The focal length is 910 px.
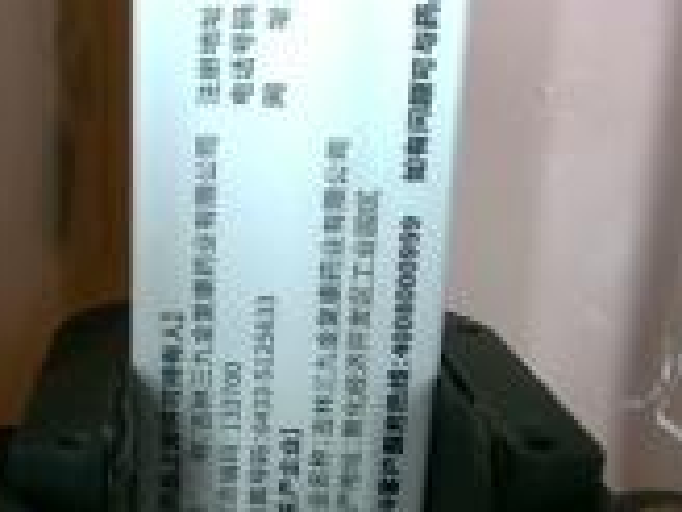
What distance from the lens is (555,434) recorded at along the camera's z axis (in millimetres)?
77

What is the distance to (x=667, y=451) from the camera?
0.189m

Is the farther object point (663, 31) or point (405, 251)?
point (663, 31)

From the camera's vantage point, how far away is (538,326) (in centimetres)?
18.5

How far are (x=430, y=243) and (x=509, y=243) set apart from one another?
0.103m

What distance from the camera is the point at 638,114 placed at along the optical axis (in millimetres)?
178

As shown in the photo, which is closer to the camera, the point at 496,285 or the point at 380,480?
the point at 380,480

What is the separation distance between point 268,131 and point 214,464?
0.031 metres

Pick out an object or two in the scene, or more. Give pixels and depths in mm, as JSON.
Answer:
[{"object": "slim white printed carton", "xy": [305, 239], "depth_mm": 80}]

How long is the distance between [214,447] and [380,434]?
15 millimetres

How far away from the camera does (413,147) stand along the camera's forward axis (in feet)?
0.262

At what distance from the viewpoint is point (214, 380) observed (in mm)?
82

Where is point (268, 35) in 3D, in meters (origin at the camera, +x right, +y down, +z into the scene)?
(-0.006, -0.018, 0.076)

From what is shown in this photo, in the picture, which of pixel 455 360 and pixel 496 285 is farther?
pixel 496 285

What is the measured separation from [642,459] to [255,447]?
12.8 cm

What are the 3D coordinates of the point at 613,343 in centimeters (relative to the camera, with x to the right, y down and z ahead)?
(5.2, 1.7, 18.6)

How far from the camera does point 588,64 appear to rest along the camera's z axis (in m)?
0.175

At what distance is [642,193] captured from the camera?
0.593 ft
